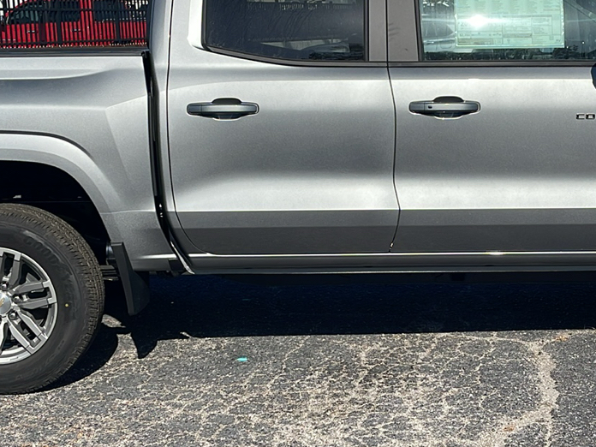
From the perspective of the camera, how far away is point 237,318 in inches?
235

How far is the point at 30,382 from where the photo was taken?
15.9 ft

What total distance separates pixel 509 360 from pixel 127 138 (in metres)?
2.04

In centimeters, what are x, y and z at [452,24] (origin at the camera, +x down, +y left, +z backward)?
(-88, -69, -472)

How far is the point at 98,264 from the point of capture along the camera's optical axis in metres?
5.09

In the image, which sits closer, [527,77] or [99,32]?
[527,77]

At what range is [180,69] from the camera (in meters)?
4.67

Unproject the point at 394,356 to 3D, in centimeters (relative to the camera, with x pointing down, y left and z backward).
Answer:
(64, -46, -519)

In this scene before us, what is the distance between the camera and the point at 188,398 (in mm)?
4767

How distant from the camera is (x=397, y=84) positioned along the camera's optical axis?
463 cm

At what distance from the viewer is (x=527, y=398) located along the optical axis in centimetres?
456

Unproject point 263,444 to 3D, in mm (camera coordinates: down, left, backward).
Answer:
(857, 132, -4227)

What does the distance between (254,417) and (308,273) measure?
0.71 meters

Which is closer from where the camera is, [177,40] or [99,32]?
[177,40]

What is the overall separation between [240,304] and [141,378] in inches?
50.7

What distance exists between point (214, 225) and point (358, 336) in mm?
1214

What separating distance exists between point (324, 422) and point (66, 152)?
1.58 meters

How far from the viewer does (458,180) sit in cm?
463

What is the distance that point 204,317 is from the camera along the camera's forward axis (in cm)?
602

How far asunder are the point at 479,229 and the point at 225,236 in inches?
43.7
